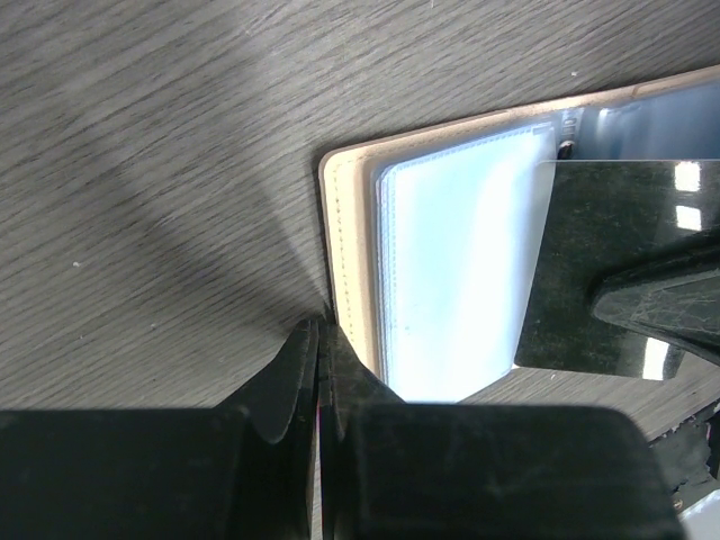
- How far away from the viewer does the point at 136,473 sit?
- 3.1 cm.
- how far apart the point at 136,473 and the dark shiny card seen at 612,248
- 16.1 cm.
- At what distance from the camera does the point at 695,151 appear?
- 17.4 cm.
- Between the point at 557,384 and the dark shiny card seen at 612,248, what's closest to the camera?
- The dark shiny card seen at 612,248.
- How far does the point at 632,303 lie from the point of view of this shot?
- 15.6 cm.
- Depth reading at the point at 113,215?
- 11.1 cm.
